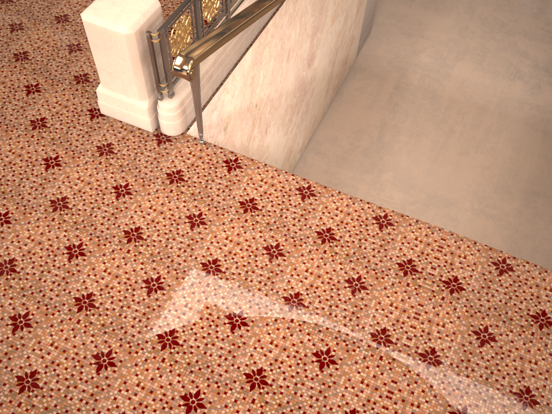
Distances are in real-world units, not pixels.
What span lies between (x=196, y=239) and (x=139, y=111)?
109 cm

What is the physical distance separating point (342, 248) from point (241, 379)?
3.59 ft

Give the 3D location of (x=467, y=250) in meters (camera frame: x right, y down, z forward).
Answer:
(1.27, 0.29, 3.55)

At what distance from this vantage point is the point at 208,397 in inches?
114

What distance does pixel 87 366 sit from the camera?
298cm

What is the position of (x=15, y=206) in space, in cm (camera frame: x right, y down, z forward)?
(-172, 0, 362)

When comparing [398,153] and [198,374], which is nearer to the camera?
[198,374]

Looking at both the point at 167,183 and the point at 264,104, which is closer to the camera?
the point at 167,183

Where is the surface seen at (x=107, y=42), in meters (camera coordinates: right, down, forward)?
(-1.07, -1.04, 3.58)

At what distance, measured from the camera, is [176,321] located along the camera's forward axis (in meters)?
3.17

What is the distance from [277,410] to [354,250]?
116 cm

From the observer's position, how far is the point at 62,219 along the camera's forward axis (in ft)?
11.7

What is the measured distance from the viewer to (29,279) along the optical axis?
3299mm

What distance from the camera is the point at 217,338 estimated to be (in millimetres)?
3111

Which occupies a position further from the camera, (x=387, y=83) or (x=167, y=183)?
(x=387, y=83)

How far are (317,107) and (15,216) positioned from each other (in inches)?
201

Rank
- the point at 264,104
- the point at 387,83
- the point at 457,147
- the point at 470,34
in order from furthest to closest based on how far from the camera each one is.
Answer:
the point at 470,34
the point at 387,83
the point at 457,147
the point at 264,104

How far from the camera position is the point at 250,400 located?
289cm

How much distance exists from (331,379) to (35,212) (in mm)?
2198

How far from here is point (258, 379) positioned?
9.75 ft

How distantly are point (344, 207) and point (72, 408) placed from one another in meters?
2.10

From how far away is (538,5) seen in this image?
1048 centimetres

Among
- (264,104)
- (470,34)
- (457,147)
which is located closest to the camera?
(264,104)
